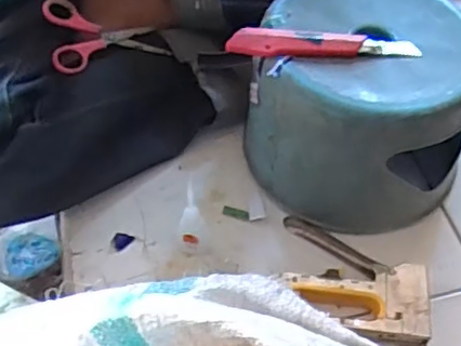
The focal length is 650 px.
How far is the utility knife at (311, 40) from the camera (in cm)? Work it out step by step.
Opposite edges: (226, 42), (413, 43)
Actual size across the line of sight ≈ 17.9 cm
Apparent size = √((413 - 226)² + (43 - 42)²) = 187 px
Depth = focal length × actual size / apparent size = 650 × 17.9 / 187 = 62.2 cm
